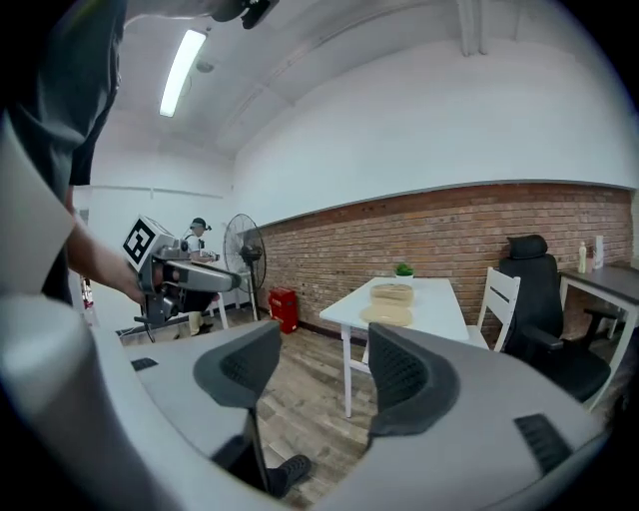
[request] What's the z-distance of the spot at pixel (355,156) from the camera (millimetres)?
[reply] Roughly 1211 millimetres
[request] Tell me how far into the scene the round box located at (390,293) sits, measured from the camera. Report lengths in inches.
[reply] Roughly 26.2 inches
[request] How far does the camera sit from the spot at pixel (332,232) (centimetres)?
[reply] Roughly 158.8 centimetres
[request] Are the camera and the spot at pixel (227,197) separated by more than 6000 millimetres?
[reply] No
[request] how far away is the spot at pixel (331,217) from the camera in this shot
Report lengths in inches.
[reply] Roughly 62.3 inches
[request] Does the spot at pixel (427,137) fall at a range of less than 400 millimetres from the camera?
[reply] No
